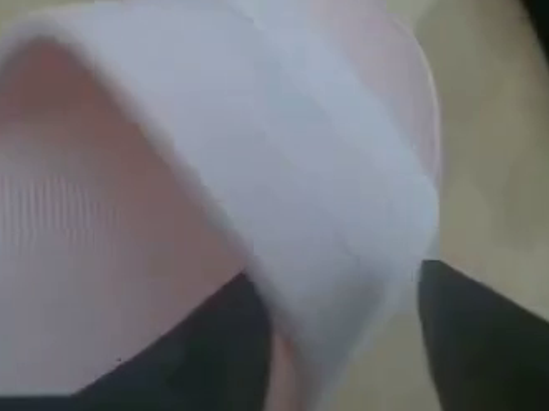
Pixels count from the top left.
### What depth would a depth sensor at the camera report for the spot at (x=297, y=77)? A rough figure will do.
5 in

### Give me the depth of the spot at (x=68, y=115). A rough figure will do.
6 in

### What's the range from the camera to the spot at (x=388, y=237)? A rough figure will do.
5 in

### Under 3.1 in from the camera, the spot at (x=413, y=377)?
nope

### depth from camera for the spot at (x=168, y=108)
A rough figure will do.
4 in

### How far from the spot at (x=365, y=237) is the spot at (x=80, y=338)? A rough figure will do.
3 in

